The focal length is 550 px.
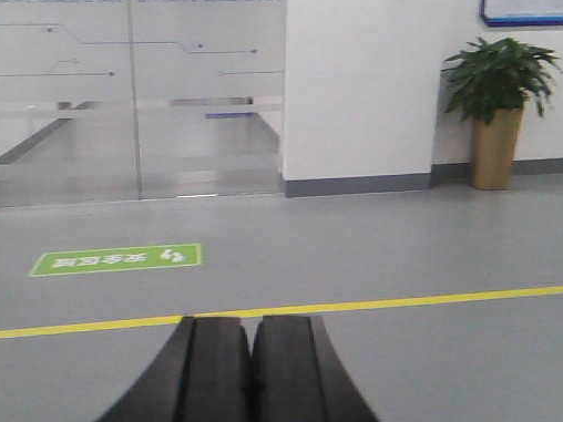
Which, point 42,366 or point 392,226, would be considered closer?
point 42,366

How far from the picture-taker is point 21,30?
113.17 inches

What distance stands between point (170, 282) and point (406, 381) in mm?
1012

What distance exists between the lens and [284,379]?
0.356 ft

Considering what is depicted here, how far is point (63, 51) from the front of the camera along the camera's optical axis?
2.943 metres

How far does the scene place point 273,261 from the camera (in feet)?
7.936

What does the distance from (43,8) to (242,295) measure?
195.9 cm

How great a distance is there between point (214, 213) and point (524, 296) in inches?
62.75

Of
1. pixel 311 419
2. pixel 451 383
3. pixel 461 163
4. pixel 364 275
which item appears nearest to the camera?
pixel 311 419

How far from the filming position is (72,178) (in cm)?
315.0

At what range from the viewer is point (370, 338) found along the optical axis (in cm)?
184.8

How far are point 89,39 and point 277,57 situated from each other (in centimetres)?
106.2

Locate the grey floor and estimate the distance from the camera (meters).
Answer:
(476, 398), 1.571 meters

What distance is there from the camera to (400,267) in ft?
7.818

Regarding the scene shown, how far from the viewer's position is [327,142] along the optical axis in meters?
3.326

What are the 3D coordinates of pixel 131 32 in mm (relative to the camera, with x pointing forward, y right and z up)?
(2976, -830, 991)

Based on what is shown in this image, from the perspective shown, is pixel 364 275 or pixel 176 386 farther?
pixel 364 275

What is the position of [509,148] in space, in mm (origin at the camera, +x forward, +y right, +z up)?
(3425, 1372, 377)
